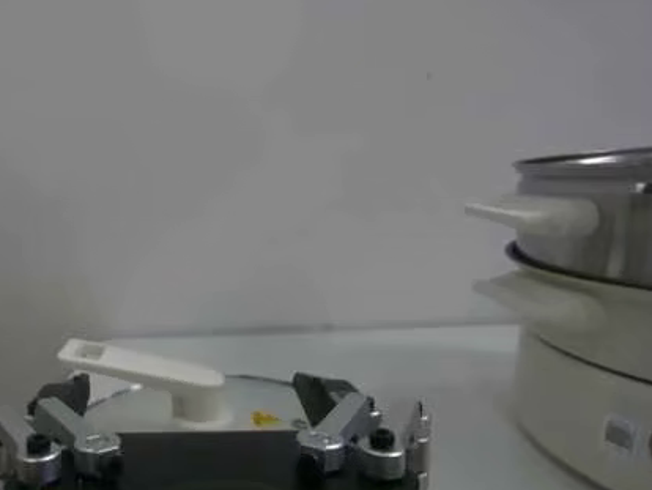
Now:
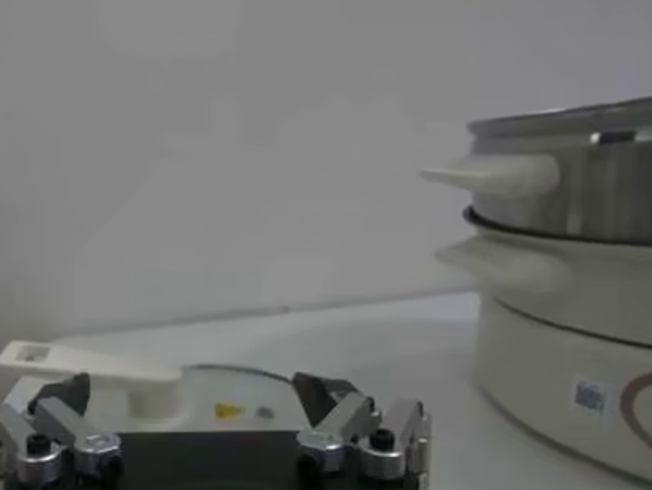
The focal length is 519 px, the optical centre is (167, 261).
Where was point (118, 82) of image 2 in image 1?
[182, 103]
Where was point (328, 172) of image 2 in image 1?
[380, 197]
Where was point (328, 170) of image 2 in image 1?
[380, 196]
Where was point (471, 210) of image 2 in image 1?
[514, 246]
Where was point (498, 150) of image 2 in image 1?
[543, 191]
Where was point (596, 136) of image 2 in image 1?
[641, 185]
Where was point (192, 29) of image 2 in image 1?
[255, 55]
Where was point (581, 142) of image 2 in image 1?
[625, 190]
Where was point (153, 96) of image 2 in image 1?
[214, 117]
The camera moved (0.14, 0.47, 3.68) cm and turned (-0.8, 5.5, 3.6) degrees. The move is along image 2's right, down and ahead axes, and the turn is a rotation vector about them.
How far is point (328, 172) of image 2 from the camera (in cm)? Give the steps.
In image 1: (380, 197)
Lens distortion: small
Corrected for the turn = (380, 197) rotated by (0.8, -5.5, -3.6) degrees = (320, 181)
Parallax in y = 181 − 172 = 9 px, too small to triangulate
Depth by eye ≈ 66.3 cm
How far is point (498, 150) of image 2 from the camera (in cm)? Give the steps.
In image 1: (543, 191)
Lens distortion: small
Corrected for the turn = (543, 191) rotated by (0.8, -5.5, -3.6) degrees = (468, 167)
Parallax in x = 468 − 498 = -30 px
Pixels from centre = 468 − 167 = 301 px
Depth = (focal length × move right − pixels from centre × move ahead) ÷ parallax = (519 × 0.14 − 301 × 3.68) ÷ (-30) = (72.66 − 1107.68) ÷ (-30) = -1035.02 ÷ (-30) = 34.5 cm
